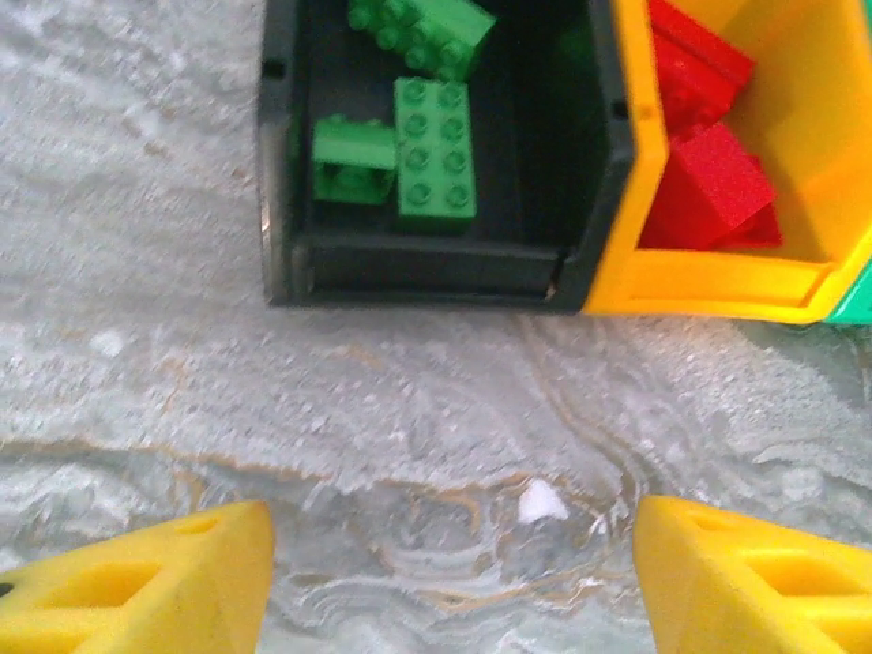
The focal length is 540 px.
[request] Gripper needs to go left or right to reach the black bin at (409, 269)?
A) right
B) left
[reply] B
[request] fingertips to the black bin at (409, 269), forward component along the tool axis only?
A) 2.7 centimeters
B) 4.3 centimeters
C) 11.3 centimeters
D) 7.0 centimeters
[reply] C
